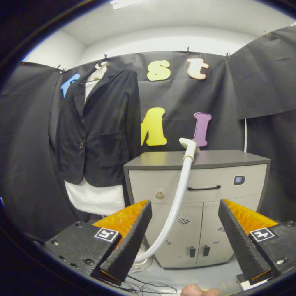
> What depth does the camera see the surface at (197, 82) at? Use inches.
Approximately 37.4 in
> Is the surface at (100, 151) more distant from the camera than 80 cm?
No
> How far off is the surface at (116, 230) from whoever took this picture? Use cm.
Approximately 8.3 cm
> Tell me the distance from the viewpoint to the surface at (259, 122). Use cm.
Approximately 72.0 cm
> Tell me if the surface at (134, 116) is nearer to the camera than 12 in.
No
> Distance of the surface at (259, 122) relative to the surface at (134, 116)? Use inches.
Approximately 34.2 in
